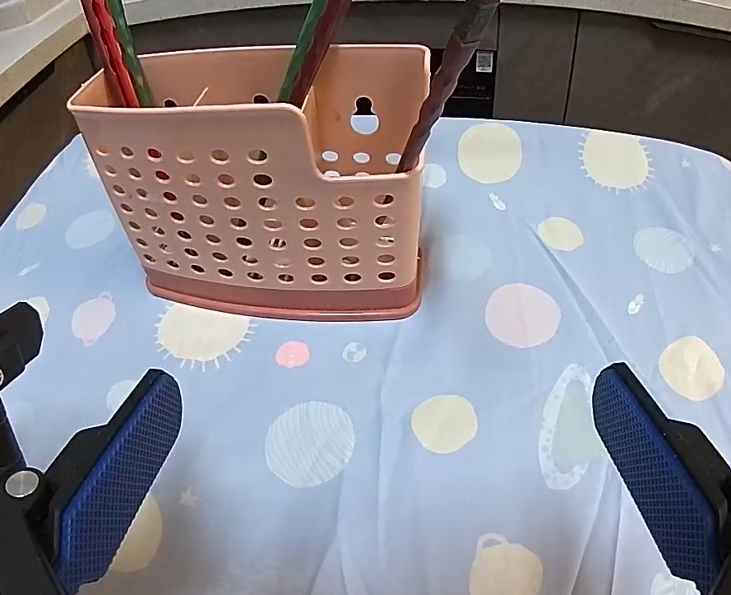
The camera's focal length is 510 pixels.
[request] please estimate depth for the spot at (564, 219)
Give it in mm.
[reply] 349 mm
[request] the depth at the spot at (499, 436) (mm)?
[reply] 252 mm
[request] Let me check the distance from the pink perforated utensil holder located at (263, 206) to the spot at (451, 490). Give it in mm. Answer 'skip' if you can't see it.
[reply] 168 mm
[request] Is the planet-print cloth located at (469, 363) more distant from the camera than 600 mm? (yes/no)
Answer 'skip' if you can't see it.
[reply] no
